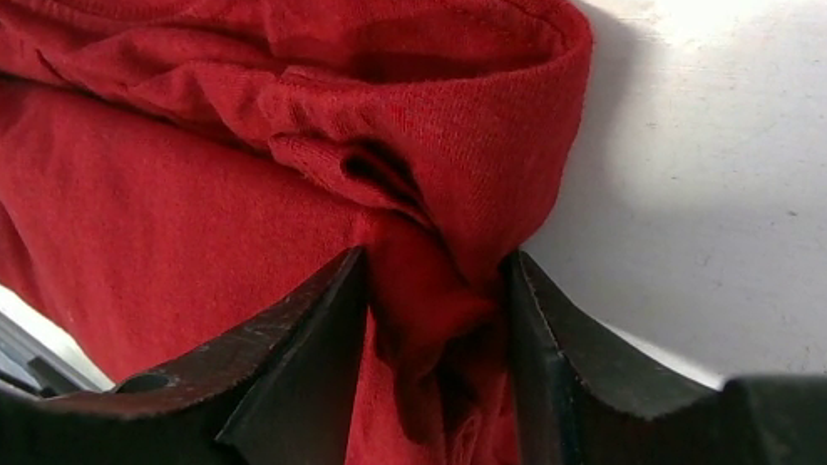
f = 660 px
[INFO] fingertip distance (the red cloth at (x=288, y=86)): 0.05 metres.
